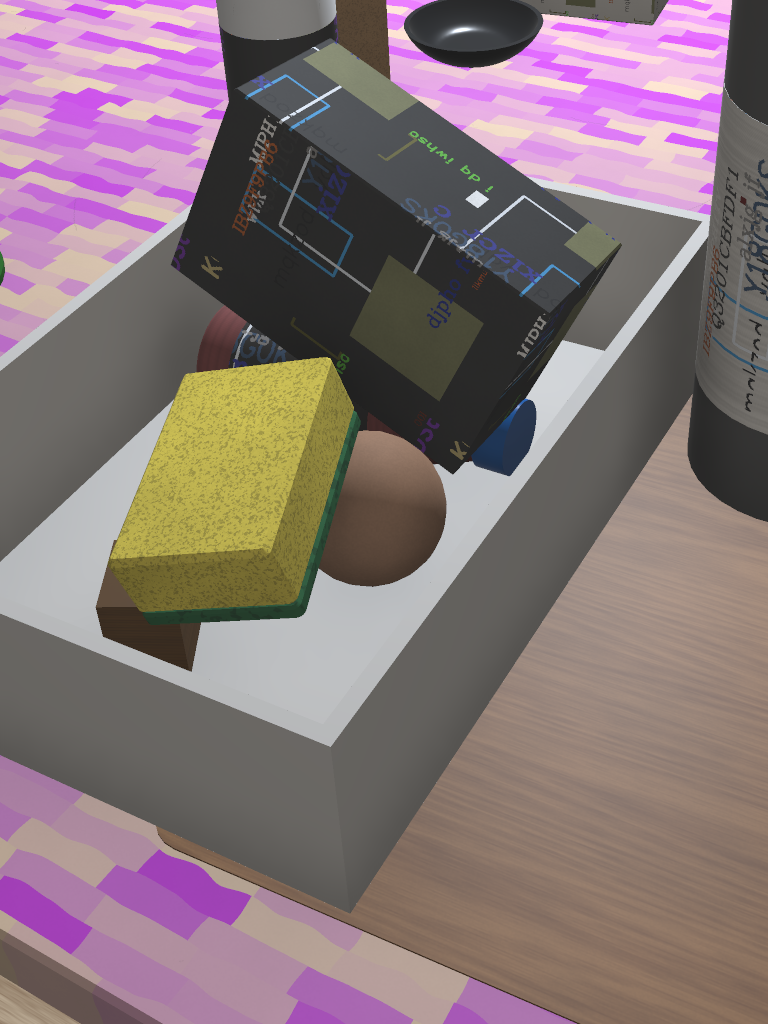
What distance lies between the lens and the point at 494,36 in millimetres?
898

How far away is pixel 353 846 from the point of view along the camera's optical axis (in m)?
0.43

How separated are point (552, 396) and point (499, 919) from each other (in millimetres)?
253

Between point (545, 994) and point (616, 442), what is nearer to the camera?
point (545, 994)

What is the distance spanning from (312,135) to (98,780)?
21.7cm

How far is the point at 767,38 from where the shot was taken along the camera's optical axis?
0.45 meters

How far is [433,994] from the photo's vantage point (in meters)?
0.42

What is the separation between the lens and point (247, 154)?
0.49 metres

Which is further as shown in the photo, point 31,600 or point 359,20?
point 359,20

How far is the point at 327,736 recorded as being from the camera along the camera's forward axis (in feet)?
1.29

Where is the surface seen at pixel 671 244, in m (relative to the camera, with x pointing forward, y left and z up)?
(0.596, -0.115, 0.107)

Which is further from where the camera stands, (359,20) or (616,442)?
(359,20)

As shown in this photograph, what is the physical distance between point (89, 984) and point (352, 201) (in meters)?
0.25

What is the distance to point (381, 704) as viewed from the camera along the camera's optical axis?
41.4 cm

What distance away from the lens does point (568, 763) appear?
477mm

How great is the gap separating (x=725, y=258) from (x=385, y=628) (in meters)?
0.17

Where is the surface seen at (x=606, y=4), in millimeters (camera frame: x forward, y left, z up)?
(910, -136, 309)
